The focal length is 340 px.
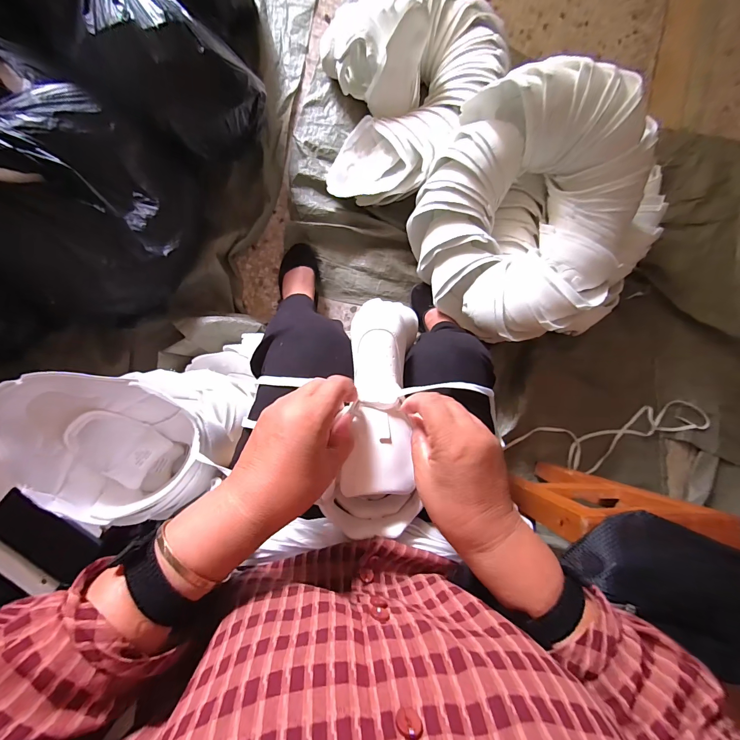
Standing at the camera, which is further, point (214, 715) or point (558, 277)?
point (558, 277)

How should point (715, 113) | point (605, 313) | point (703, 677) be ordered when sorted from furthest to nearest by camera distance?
1. point (715, 113)
2. point (605, 313)
3. point (703, 677)

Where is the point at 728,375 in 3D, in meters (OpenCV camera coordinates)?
(1.044, 0.017, 1.005)

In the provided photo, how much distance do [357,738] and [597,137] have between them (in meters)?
0.864

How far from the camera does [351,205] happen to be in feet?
2.834

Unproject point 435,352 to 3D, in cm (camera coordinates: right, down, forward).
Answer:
(7.5, -2.0, 39.6)

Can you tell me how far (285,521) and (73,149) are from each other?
73.7 centimetres

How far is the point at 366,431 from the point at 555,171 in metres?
0.709

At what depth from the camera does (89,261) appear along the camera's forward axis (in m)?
0.617

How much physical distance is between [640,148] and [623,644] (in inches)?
30.71

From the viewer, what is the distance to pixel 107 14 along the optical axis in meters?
0.550

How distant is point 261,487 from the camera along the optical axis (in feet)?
0.828

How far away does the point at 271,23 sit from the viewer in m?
0.903

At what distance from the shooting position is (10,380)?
14.81 inches

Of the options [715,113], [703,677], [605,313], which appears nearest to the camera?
[703,677]

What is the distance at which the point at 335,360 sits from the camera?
36.0 cm

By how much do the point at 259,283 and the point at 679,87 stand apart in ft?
4.508

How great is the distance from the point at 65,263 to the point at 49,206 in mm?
92

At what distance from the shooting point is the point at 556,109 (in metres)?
0.622

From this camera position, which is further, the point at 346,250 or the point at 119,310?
the point at 346,250

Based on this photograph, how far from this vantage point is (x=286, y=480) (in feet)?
0.836

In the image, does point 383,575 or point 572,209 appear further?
point 572,209

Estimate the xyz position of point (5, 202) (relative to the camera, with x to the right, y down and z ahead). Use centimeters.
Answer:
(-60.0, -27.7, 56.8)
